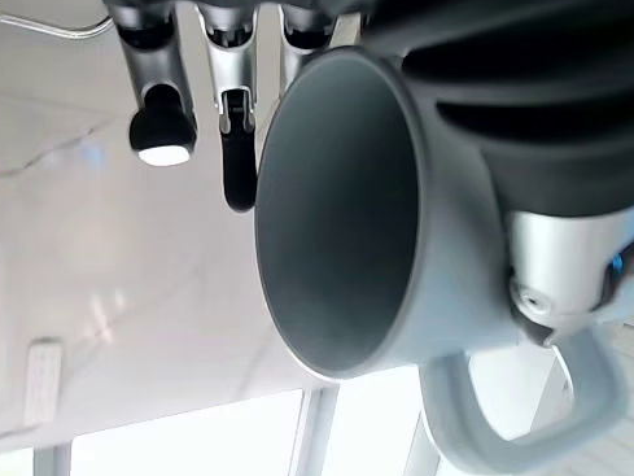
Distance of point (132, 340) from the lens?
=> Approximately 0.93m.
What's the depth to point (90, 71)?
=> The camera is 0.79m from point (90, 71).
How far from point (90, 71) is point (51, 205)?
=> Just about 0.28m.
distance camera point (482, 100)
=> Around 0.06m.
